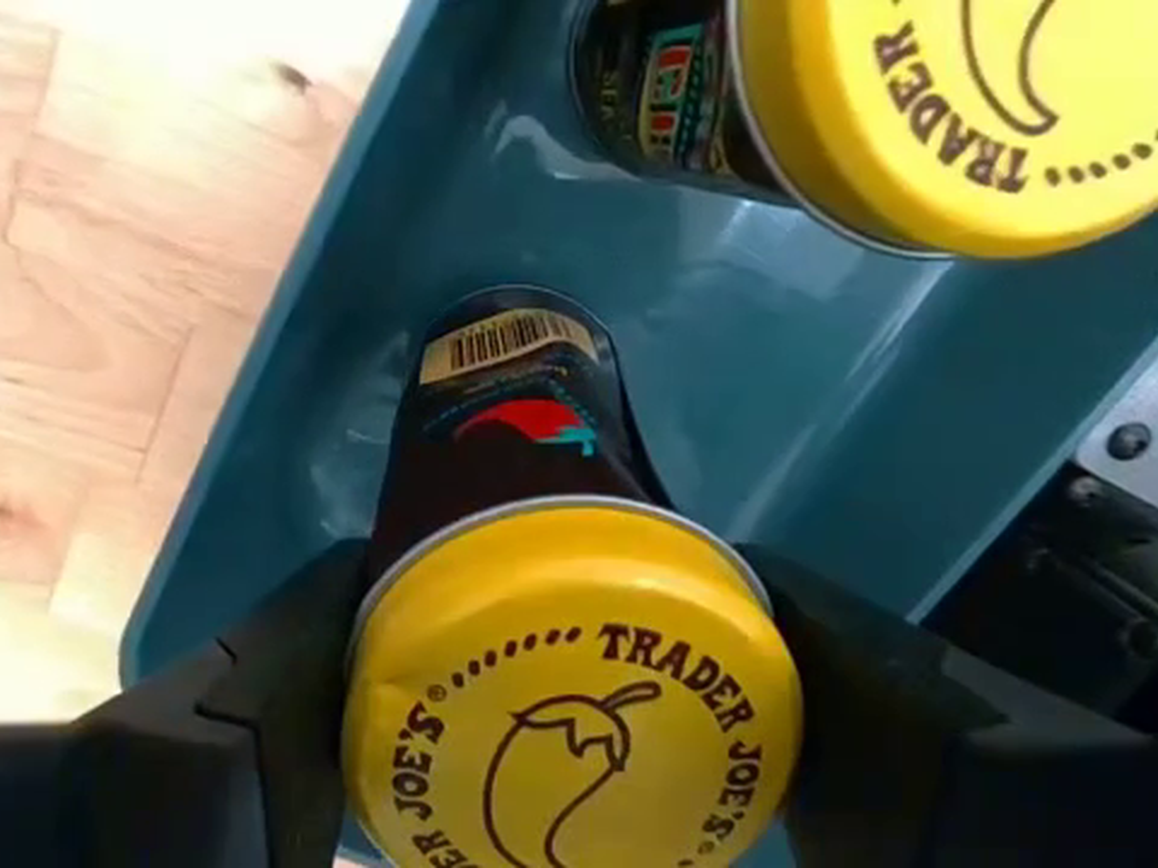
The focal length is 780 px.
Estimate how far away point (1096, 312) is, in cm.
15.3
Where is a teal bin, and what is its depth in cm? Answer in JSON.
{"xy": [872, 389], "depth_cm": 19.1}
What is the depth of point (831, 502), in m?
0.193
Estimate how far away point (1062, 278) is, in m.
0.161
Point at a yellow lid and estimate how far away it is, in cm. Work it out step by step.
Position in the image: (570, 724)
Endpoints: (351, 683), (797, 683)
Apparent span = 797 - 351 = 446 px
Actual span ≈ 4.3 cm
Depth = focal length × actual span / apparent span = 780 × 4.3 / 446 = 7.5 cm
